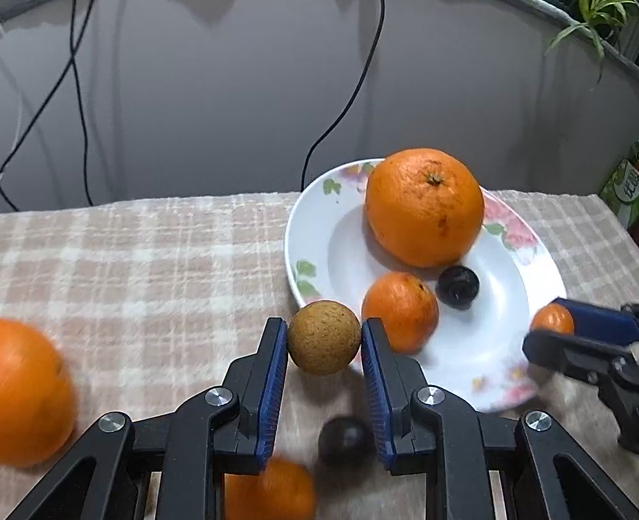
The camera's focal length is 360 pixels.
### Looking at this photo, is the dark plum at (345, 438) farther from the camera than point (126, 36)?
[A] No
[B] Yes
A

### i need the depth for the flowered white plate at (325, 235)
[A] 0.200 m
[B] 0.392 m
A

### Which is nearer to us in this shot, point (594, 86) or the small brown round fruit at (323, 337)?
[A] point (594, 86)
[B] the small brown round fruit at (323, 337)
B

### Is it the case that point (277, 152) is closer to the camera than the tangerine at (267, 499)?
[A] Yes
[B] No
B

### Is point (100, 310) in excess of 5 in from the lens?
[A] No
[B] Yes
B

